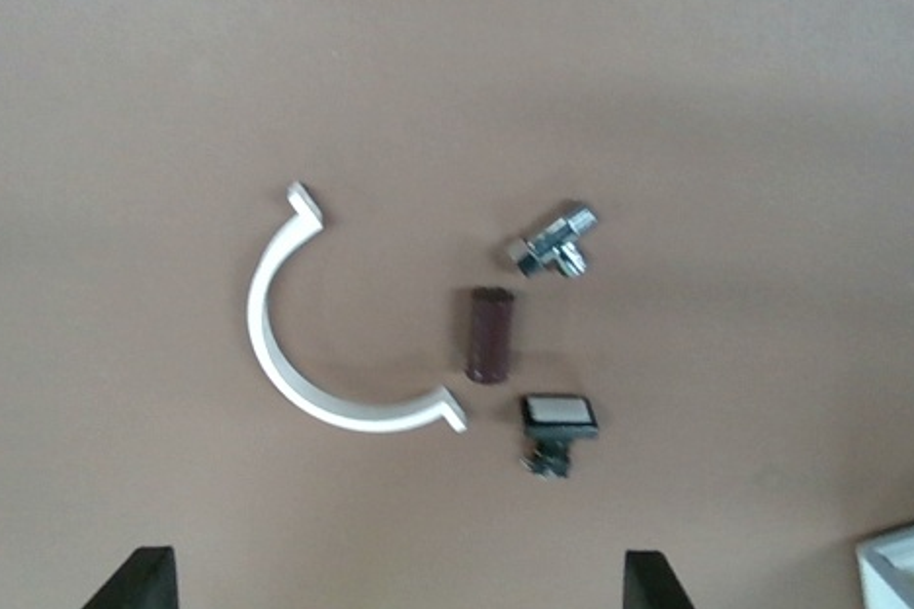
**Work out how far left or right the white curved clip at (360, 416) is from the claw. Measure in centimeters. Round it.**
left: 5

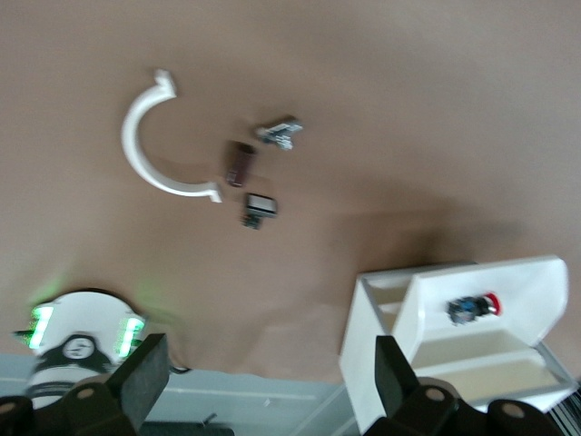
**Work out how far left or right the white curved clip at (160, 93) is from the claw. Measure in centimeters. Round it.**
left: 16

